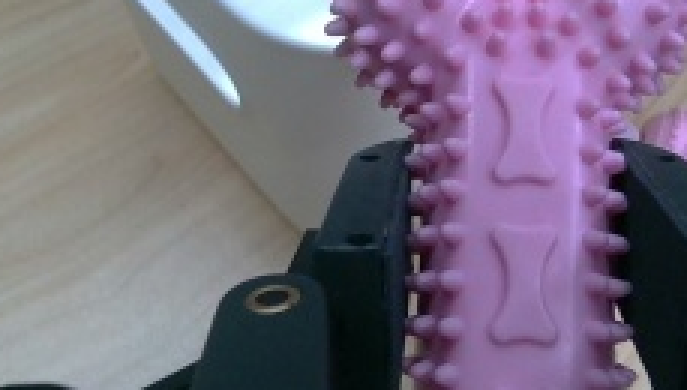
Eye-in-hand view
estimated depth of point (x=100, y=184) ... 31.0 centimetres
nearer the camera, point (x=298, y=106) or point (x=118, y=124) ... point (x=298, y=106)
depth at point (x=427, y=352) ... 8.0 centimetres
